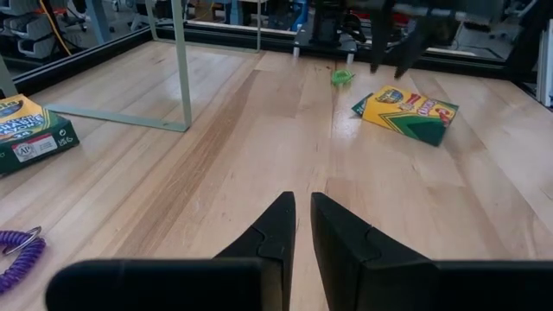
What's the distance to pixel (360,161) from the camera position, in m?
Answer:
0.290 meters
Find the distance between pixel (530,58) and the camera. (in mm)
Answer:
497 millimeters
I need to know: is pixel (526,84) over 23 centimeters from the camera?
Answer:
Yes
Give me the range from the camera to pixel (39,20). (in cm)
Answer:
213.5 centimeters
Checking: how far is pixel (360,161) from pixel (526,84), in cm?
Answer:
45.3 centimeters
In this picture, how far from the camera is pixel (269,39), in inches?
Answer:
22.8 inches
